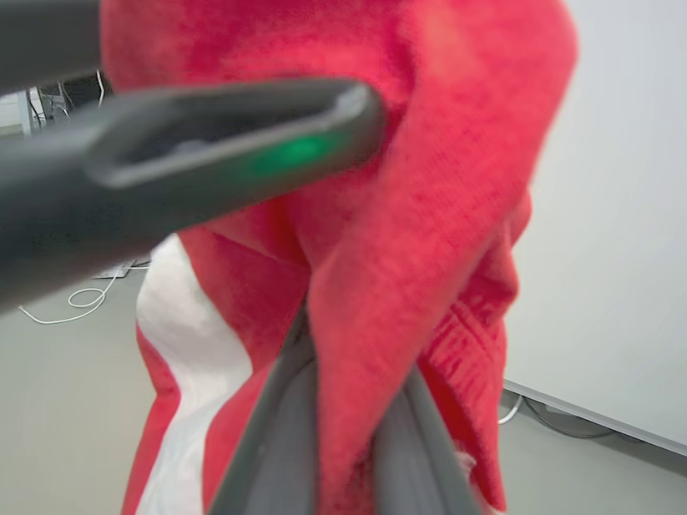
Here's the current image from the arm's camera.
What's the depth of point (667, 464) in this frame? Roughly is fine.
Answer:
approx. 25 in
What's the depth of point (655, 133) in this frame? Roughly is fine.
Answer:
approx. 18 in
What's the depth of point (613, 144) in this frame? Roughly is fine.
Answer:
approx. 19 in
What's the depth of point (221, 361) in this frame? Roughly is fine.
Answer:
approx. 5 in
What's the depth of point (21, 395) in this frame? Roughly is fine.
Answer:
approx. 29 in
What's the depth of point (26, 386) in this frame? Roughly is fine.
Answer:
approx. 30 in
